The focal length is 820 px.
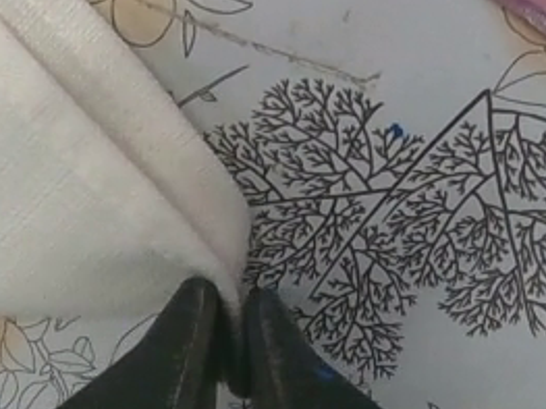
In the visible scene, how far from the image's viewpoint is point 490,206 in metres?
0.144

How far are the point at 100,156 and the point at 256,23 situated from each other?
3.5cm

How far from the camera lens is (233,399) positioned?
166 millimetres

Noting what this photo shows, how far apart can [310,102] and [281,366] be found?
5.4cm

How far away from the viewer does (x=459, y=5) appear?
0.132 m

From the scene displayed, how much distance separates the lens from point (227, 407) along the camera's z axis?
0.167 metres

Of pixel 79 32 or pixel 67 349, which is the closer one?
pixel 79 32

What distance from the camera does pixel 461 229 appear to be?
0.147 metres

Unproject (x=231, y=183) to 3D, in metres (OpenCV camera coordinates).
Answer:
(-0.007, -0.004, 0.144)

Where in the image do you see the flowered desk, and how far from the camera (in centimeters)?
(463, 179), 14.3 centimeters

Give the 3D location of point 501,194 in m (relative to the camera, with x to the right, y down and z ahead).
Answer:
(0.040, -0.002, 0.143)

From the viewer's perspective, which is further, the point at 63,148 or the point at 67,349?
the point at 67,349

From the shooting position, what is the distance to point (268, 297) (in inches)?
5.36

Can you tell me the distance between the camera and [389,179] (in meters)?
0.144

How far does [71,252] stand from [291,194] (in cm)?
4.2

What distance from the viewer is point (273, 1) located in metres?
0.135

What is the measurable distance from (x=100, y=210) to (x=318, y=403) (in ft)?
0.220
